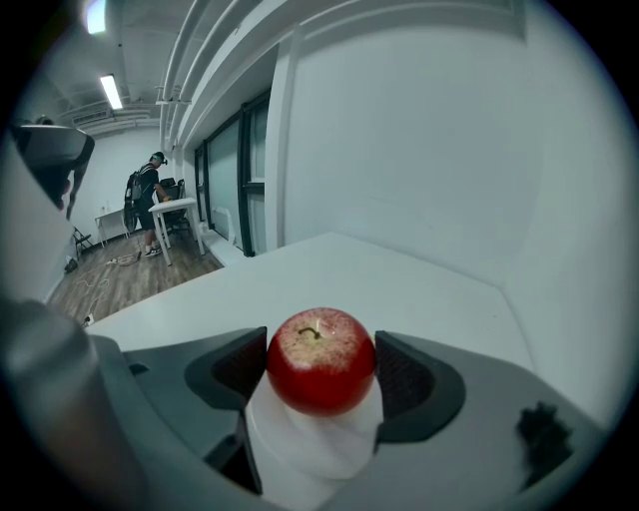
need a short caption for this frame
Gripper at a red apple
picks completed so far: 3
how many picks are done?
3 picks
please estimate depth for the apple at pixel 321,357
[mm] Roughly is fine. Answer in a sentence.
Along the camera's viewing axis, the apple at pixel 321,357 is 67 mm out.
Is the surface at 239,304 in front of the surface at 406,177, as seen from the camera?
yep
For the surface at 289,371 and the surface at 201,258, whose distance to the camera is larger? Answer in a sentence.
Seen from the camera, of the surface at 289,371 and the surface at 201,258 the further one is the surface at 201,258.
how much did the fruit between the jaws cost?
I can't tell its price from a photo.
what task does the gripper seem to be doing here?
It seems to be picking up or placing a red apple at a white table.
